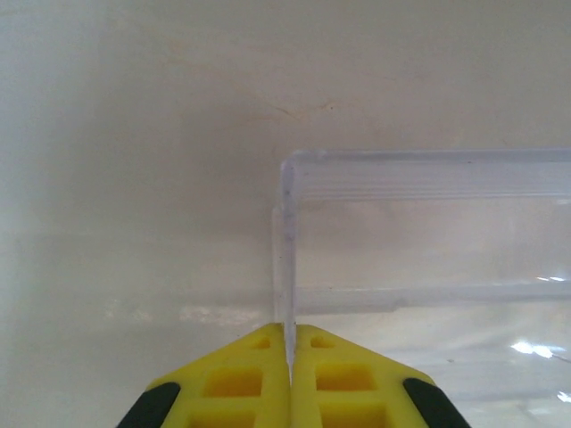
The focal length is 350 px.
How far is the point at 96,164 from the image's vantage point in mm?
115

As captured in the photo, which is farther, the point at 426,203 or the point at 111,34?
the point at 426,203

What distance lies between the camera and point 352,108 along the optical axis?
0.124 m

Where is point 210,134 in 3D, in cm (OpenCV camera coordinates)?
(-2.6, -2.7, 11.9)

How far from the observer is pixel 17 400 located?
0.129m

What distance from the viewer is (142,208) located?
0.396ft

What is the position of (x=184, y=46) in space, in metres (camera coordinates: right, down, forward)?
(-0.032, -0.053, 0.111)

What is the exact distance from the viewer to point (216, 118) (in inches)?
4.63

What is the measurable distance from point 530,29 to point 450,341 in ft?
0.417

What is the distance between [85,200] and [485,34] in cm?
15.3

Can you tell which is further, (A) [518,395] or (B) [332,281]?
(A) [518,395]

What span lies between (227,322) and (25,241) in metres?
0.075

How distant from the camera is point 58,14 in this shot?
0.104 meters

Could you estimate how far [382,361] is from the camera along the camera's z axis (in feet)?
0.231

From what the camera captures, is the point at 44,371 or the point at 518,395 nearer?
the point at 44,371

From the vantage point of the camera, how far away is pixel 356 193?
131 millimetres

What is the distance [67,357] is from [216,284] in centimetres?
6.1
